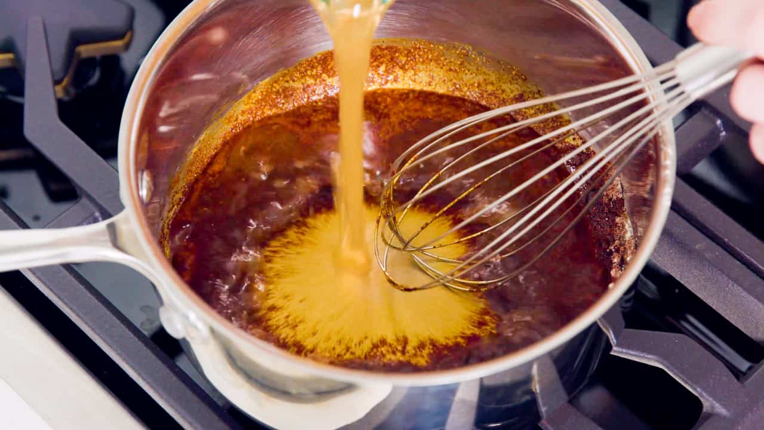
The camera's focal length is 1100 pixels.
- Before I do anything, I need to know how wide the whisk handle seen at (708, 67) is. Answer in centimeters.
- About 1.5 centimeters
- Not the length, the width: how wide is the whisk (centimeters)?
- About 5.3 centimeters
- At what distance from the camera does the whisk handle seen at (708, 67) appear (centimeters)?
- About 33.1 centimeters
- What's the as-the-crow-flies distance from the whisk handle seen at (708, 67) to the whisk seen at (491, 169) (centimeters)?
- About 11.9 centimeters
